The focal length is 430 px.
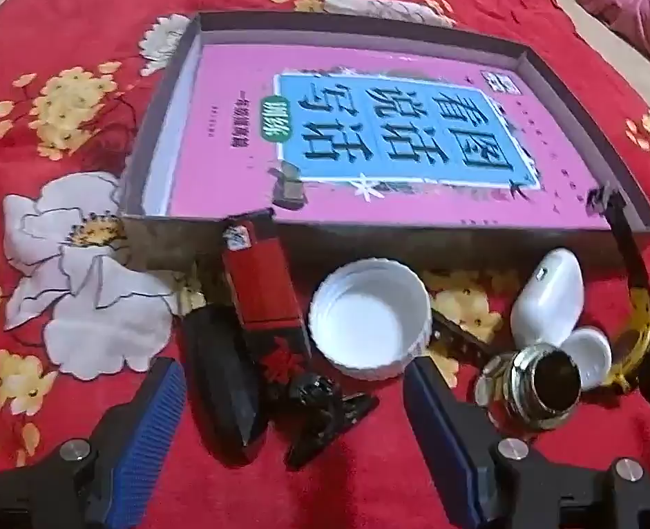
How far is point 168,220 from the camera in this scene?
16.2 cm

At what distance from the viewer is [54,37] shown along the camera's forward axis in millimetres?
293

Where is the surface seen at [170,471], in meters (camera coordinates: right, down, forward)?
(-0.056, 0.078, 0.137)

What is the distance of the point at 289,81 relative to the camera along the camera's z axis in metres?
0.282

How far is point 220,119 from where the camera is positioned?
247mm

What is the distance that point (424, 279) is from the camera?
8.16 inches

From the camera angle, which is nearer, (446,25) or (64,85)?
(64,85)

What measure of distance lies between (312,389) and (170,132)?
16.9 centimetres

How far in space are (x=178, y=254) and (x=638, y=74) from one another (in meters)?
0.709

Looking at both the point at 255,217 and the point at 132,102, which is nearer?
the point at 255,217

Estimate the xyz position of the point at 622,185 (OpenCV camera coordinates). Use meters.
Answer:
(0.207, -0.052, 0.238)

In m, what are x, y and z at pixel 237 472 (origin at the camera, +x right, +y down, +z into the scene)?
(-0.031, 0.077, 0.142)

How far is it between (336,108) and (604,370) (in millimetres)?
221

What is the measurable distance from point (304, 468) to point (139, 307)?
93mm

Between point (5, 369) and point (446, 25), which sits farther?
point (446, 25)

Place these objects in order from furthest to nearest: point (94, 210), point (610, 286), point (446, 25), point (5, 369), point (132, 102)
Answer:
1. point (446, 25)
2. point (132, 102)
3. point (610, 286)
4. point (94, 210)
5. point (5, 369)

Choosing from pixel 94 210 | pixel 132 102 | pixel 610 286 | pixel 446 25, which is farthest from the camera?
pixel 446 25

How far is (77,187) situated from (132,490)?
18.3 centimetres

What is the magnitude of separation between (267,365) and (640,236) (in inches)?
8.74

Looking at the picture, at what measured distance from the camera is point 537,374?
14.4 centimetres

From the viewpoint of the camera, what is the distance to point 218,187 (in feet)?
0.699

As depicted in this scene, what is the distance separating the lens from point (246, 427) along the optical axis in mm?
137

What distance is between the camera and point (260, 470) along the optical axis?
0.143m
